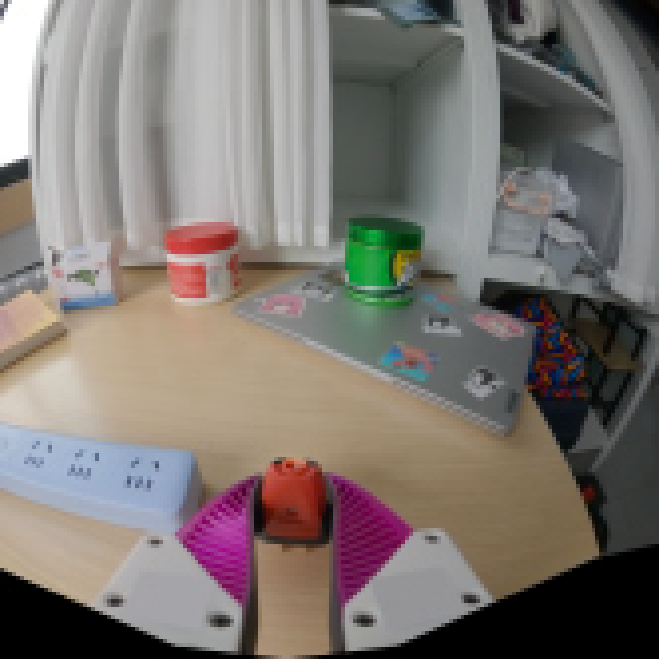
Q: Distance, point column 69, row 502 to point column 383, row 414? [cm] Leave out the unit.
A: 23
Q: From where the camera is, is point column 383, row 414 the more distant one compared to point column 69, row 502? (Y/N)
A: Y
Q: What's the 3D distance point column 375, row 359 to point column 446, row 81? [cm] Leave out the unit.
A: 60
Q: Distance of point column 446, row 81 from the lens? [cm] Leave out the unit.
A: 53
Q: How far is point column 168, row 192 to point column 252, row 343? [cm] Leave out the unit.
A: 30
